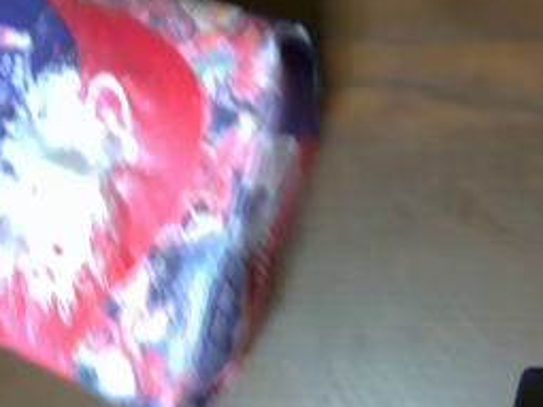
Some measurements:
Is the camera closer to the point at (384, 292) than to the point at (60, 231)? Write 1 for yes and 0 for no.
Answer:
0
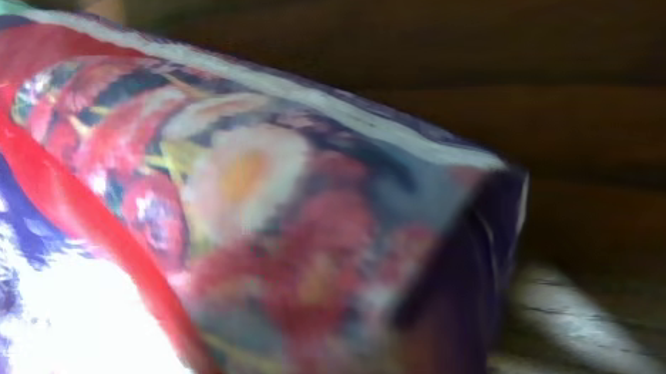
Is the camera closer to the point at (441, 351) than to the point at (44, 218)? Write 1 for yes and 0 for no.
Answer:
1
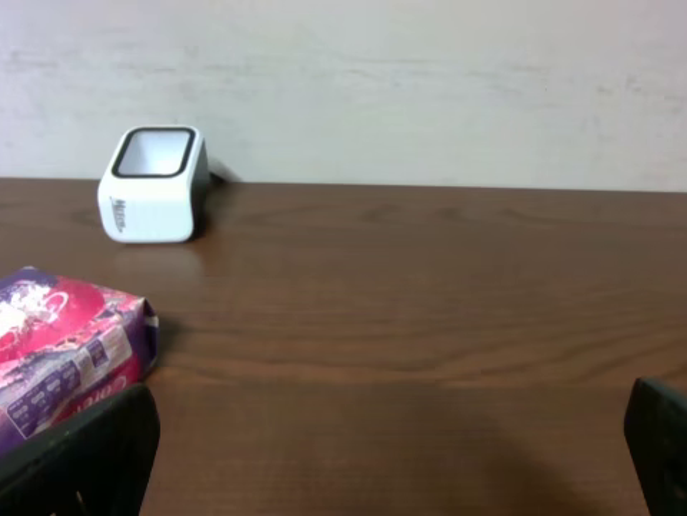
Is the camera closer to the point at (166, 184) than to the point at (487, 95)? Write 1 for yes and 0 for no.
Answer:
1
